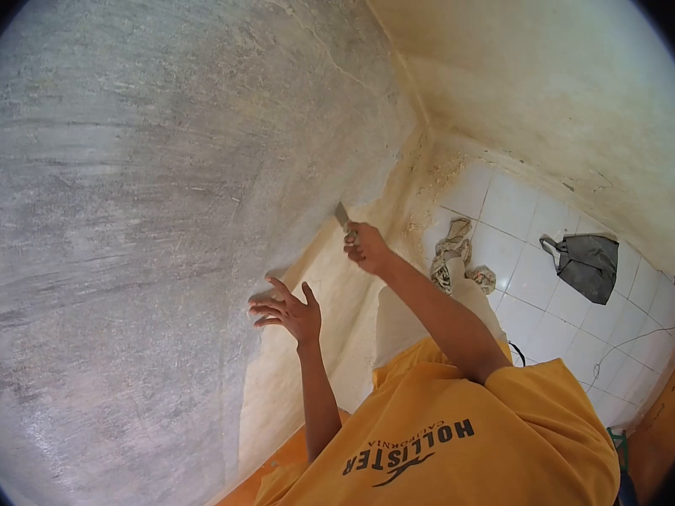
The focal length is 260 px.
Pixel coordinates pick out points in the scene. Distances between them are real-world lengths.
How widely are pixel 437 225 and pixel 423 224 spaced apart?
0.08 m

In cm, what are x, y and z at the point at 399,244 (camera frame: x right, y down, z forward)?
(34.5, -4.6, 143.0)

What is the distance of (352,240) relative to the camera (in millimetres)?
533

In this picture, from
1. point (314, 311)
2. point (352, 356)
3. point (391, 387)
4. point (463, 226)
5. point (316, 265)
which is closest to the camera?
point (391, 387)

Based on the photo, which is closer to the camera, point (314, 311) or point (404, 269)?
point (404, 269)

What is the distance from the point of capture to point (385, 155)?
77.8 cm

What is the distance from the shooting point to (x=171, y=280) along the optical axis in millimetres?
291

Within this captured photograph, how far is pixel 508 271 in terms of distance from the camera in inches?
47.46

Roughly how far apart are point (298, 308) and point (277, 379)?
16.06 inches

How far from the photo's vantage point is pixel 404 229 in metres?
1.43

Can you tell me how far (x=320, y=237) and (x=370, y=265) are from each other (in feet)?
0.61

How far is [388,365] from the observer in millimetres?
576

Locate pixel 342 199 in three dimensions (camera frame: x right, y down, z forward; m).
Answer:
(0.013, -0.136, 0.645)

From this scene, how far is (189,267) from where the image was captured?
31.3 cm

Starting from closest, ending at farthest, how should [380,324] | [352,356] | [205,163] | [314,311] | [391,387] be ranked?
[205,163] → [391,387] → [314,311] → [380,324] → [352,356]

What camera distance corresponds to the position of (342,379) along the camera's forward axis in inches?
65.83

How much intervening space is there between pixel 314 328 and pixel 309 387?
0.12 metres

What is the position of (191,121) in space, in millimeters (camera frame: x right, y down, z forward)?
(-158, -147, 225)

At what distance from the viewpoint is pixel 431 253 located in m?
1.38

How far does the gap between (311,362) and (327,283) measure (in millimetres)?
323

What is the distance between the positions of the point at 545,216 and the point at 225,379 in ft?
5.17

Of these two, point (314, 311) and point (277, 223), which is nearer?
point (277, 223)

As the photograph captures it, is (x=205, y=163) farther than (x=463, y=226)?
No
